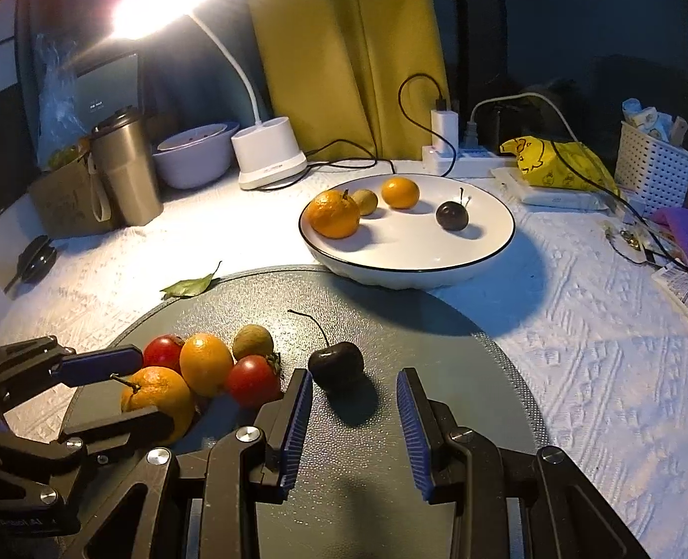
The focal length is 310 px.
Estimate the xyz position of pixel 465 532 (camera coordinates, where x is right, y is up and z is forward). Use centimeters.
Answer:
(2.4, -5.0, 4.2)

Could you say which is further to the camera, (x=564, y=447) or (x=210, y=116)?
(x=210, y=116)

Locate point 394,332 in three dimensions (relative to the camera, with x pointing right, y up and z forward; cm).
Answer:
(3.1, -3.2, 18.4)

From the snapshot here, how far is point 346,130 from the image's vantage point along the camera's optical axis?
1.420 feet

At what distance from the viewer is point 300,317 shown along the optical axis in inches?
8.04

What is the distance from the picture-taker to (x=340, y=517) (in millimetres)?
105

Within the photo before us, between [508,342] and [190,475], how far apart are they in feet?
0.586

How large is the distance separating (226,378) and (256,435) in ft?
0.273

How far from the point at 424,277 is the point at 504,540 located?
0.152m

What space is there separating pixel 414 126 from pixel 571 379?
0.382 metres

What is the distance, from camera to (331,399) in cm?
15.4

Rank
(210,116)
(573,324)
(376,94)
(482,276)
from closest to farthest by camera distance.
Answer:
(573,324)
(482,276)
(376,94)
(210,116)

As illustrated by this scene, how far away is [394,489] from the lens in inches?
4.42

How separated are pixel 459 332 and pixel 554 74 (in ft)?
1.837

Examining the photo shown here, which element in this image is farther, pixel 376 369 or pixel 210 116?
pixel 210 116

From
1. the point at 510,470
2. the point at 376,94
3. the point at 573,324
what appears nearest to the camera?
the point at 510,470

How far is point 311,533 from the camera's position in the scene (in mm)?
99

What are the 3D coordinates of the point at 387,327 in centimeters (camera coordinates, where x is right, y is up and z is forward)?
(2.7, -3.0, 18.8)

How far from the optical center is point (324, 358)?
0.149 metres

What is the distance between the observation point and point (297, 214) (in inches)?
12.96

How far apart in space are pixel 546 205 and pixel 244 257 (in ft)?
1.070

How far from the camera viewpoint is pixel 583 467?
97 millimetres

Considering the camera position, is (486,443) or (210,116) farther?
(210,116)
